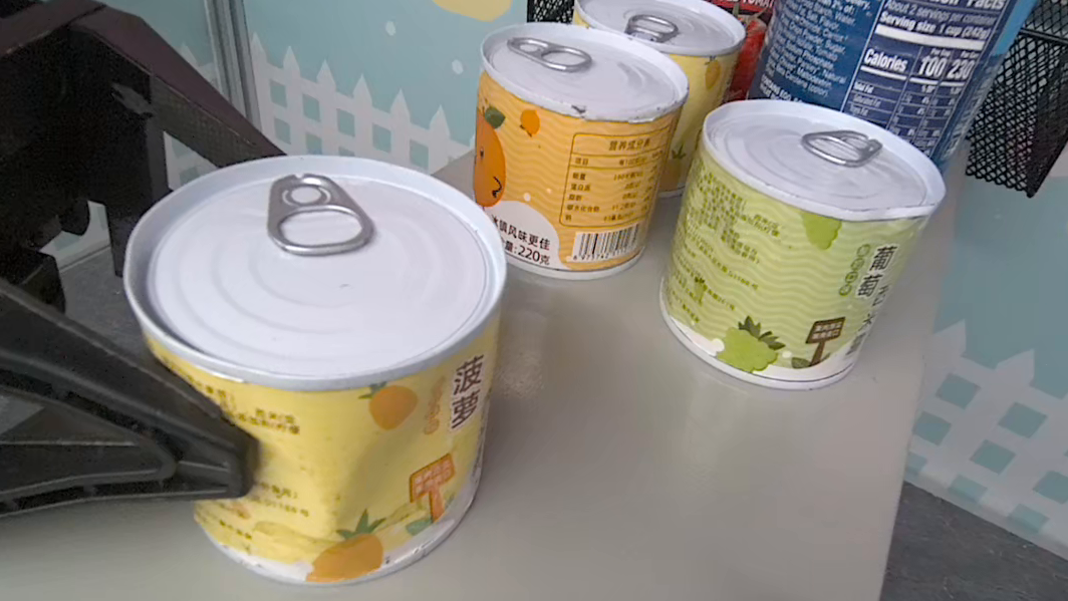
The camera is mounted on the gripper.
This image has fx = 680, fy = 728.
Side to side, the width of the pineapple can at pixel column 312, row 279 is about 0.056 meters.
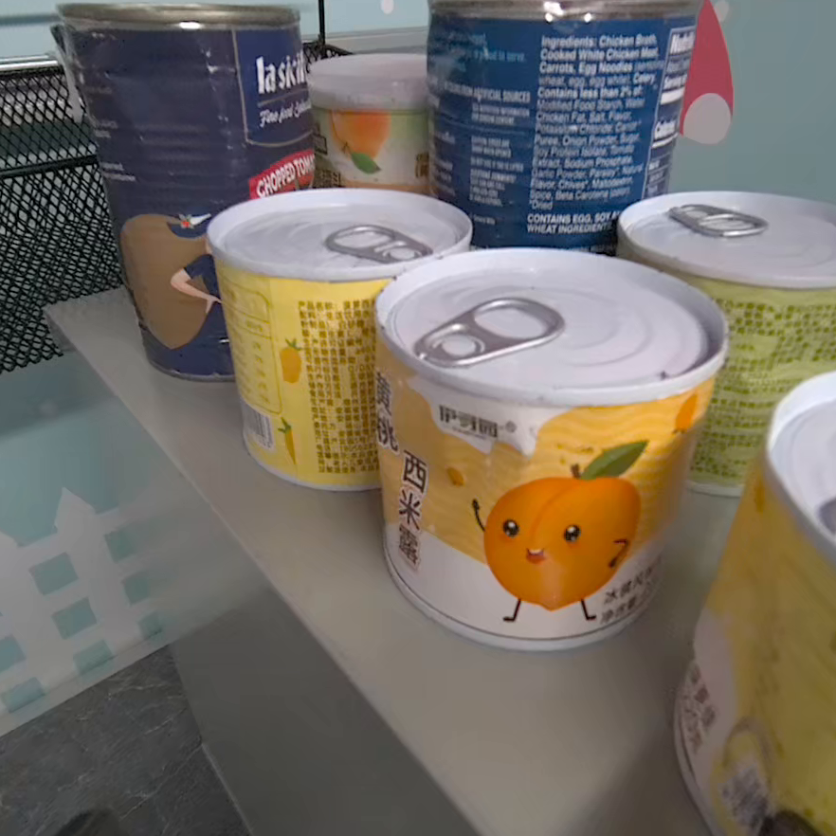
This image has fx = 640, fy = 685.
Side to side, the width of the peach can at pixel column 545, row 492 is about 0.066 meters.
